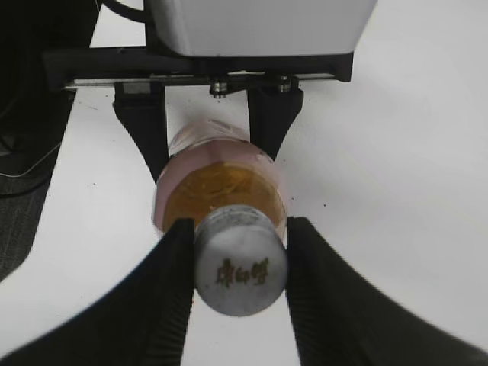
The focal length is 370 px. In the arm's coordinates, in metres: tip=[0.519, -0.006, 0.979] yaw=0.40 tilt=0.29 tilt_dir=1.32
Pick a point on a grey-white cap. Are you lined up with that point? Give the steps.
Grey-white cap: at (241, 268)
Going straight down, the gripper lands at: (242, 247)
Error right in the image ~ -0.003 m
Error up in the image ~ 0.000 m
Image right, in the arm's axes = (cos(yaw), sin(yaw)) = (cos(0.40), sin(0.40)) = (0.921, 0.389)
Image up, in the arm's axes = (-sin(yaw), cos(yaw)) = (-0.389, 0.921)
Move = error right * image right + error up * image up = -0.003 * (0.921, 0.389) + 0.000 * (-0.389, 0.921) = (-0.003, -0.001) m
Goal = tip + move = (0.519, -0.006) + (-0.003, -0.001) = (0.516, -0.007) m
Length of the move = sqrt((-0.003)**2 + (-0.001)**2) = 0.003 m
Lined up (within 0.02 m)? 0.003 < 0.02, so yes
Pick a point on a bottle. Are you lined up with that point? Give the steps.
Bottle: at (220, 187)
Going straight down, the gripper lands at: (242, 247)
Error right in the image ~ -0.003 m
Error up in the image ~ 0.014 m
Image right, in the arm's axes = (cos(yaw), sin(yaw)) = (cos(0.40), sin(0.40)) = (0.921, 0.389)
Image up, in the arm's axes = (-sin(yaw), cos(yaw)) = (-0.389, 0.921)
Move = error right * image right + error up * image up = -0.003 * (0.921, 0.389) + 0.014 * (-0.389, 0.921) = (-0.008, 0.012) m
Goal = tip + move = (0.519, -0.006) + (-0.008, 0.012) = (0.511, 0.006) m
Length of the move = sqrt((-0.008)**2 + 0.012**2) = 0.014 m
Lined up (within 0.02 m)? 0.014 < 0.02, so yes
